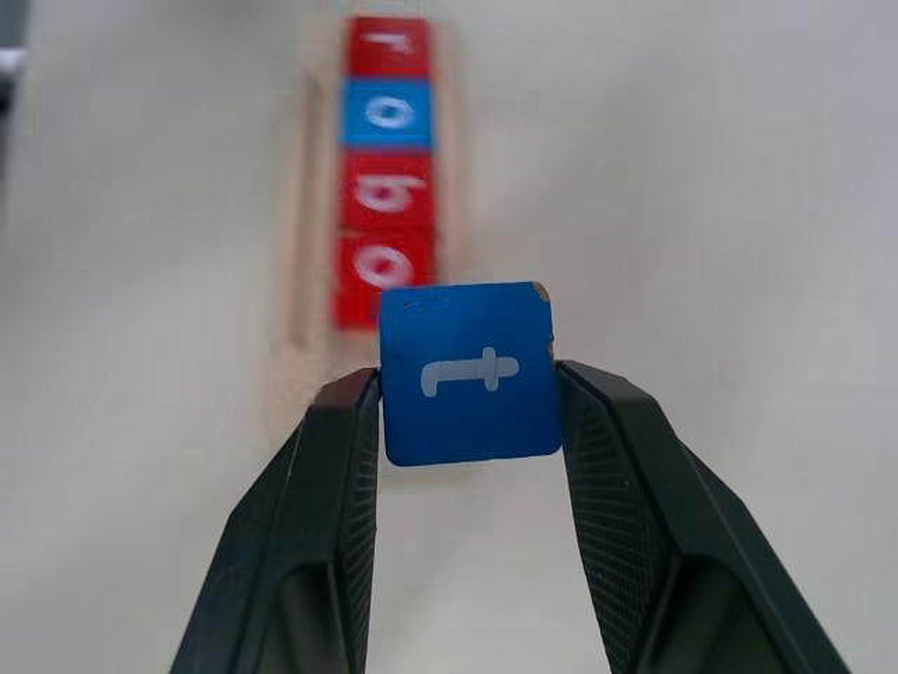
> Any idea how wide the blue block located at (469, 382) is?
A. 31 mm
B. 12 mm
C. 19 mm
A
> How far is the blue block located at (469, 382) from me, looking through this camera?
A. 99 mm
B. 70 mm
A
